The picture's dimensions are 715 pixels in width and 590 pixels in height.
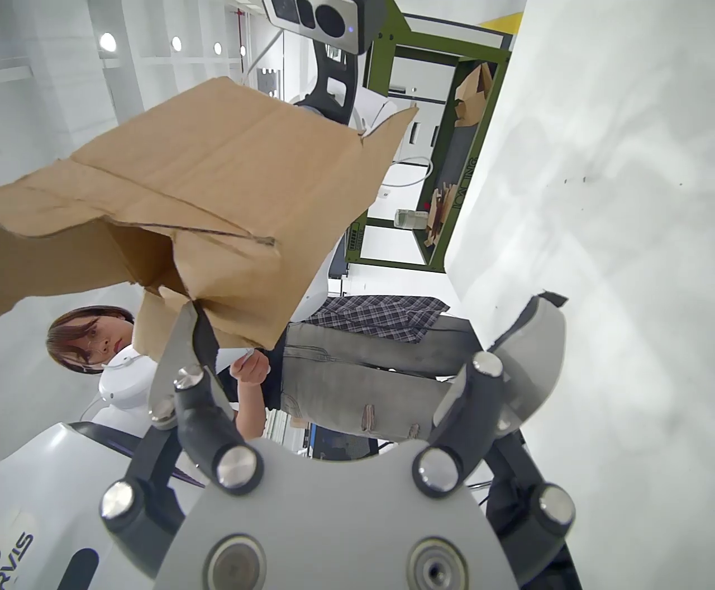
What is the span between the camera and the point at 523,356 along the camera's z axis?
0.077 metres

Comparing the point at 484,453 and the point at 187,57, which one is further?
the point at 187,57

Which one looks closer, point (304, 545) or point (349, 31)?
point (304, 545)

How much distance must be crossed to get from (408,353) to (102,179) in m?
0.683

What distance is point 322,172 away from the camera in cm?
9.9

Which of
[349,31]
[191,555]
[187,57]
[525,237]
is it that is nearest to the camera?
[191,555]

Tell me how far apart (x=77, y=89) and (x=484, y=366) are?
493.7cm

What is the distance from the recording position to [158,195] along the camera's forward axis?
77 millimetres

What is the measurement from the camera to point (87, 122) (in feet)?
9.952

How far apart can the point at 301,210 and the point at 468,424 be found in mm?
78

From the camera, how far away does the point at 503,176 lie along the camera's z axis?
0.355 m

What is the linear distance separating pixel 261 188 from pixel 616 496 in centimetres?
32.4

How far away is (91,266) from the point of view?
0.114 metres

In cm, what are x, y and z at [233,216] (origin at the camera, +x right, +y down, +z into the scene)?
(-3.5, -1.8, 7.8)

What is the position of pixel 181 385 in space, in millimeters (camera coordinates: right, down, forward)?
(-48, 30, 73)

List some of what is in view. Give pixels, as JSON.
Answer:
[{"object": "green rack", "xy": [481, 128]}]

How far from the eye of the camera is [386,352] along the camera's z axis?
679 millimetres

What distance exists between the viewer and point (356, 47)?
143mm
